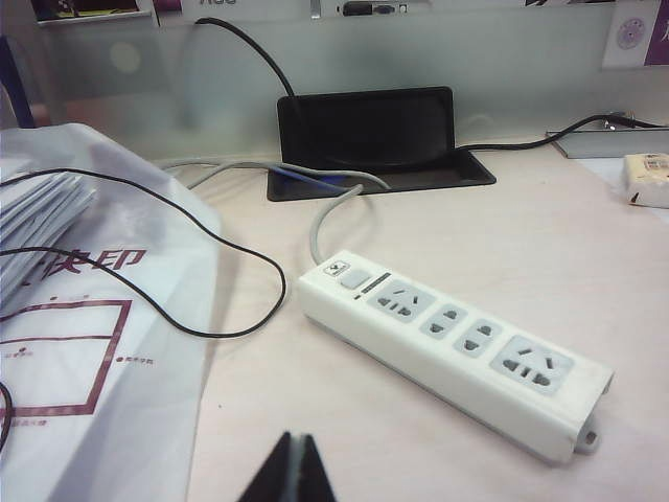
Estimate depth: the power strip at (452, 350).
about 268 mm
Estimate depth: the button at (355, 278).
about 332 mm
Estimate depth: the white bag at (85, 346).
about 295 mm
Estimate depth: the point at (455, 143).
about 660 mm
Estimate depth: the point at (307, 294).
about 332 mm
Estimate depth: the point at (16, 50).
about 516 mm
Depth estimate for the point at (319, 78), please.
about 606 mm
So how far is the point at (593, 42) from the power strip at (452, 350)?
about 541 mm
